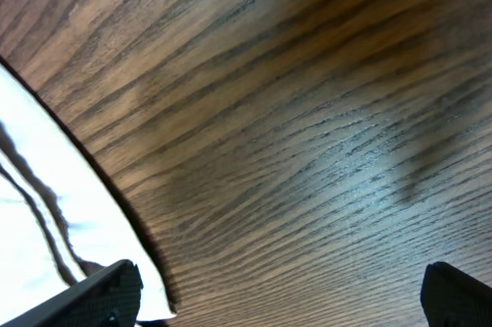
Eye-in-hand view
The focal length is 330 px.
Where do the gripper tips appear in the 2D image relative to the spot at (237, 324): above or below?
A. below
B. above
B. above
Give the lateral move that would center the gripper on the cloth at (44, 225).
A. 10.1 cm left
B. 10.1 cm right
A. 10.1 cm left
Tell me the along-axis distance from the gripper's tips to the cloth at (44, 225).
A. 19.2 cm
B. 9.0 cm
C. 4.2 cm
C. 4.2 cm
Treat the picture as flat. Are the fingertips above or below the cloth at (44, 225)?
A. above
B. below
B. below
